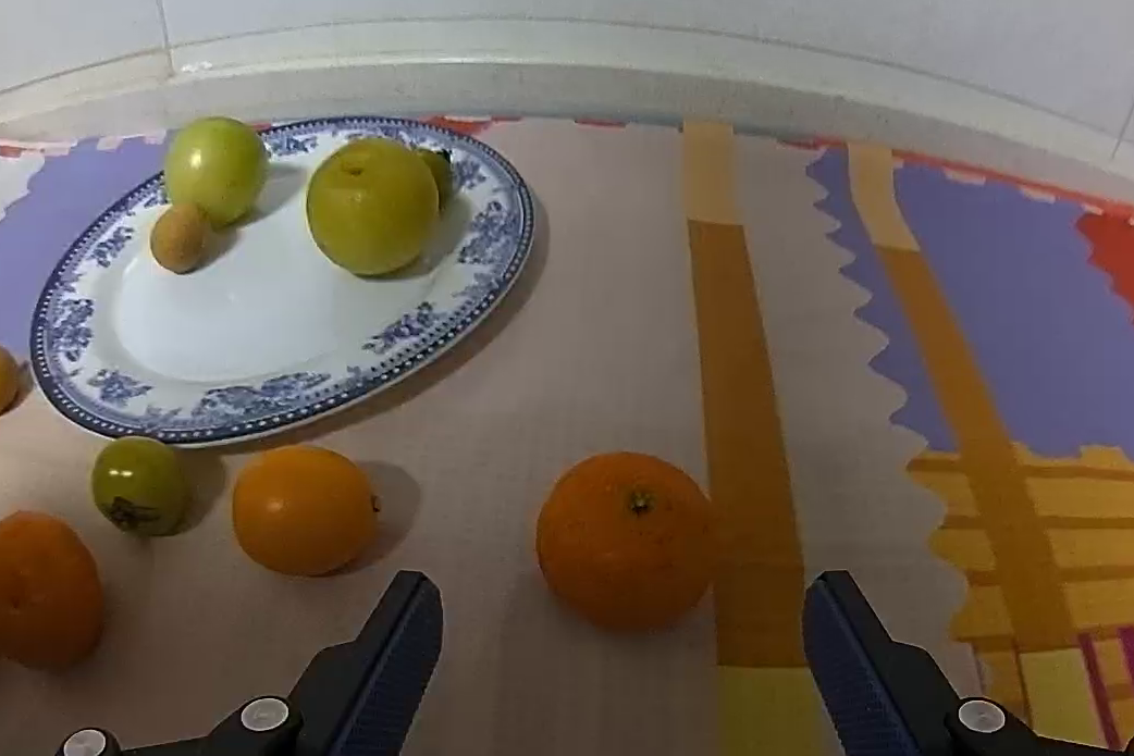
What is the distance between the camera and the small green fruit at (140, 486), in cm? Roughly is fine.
Roughly 14 cm.
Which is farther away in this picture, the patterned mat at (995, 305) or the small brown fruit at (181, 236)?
That would be the patterned mat.
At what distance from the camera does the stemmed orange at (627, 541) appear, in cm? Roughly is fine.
Around 14 cm.
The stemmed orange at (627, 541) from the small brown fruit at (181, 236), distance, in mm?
~220 mm
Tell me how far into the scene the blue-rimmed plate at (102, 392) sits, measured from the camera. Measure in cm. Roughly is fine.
18 cm, roughly.
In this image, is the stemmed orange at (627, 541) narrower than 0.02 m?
No.
